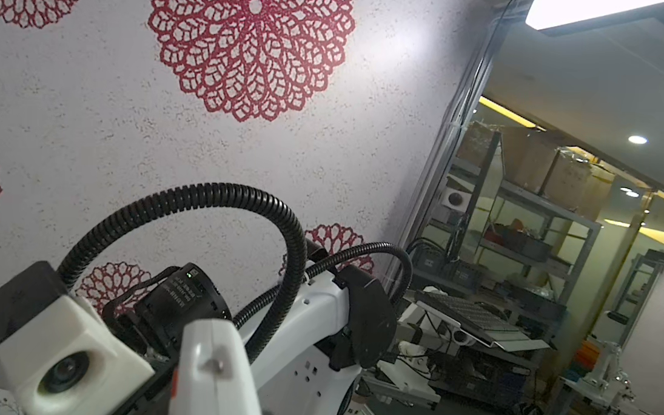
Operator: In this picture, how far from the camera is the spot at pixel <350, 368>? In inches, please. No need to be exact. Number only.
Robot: 19
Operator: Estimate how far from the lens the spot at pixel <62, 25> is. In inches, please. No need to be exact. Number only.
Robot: 22
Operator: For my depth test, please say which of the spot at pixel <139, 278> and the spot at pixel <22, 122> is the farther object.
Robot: spot at pixel <139, 278>
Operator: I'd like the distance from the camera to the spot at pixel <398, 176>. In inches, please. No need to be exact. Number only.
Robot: 35
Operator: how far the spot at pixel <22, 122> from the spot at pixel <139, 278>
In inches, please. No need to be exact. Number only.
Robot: 13
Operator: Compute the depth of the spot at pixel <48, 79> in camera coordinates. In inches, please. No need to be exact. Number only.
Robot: 23
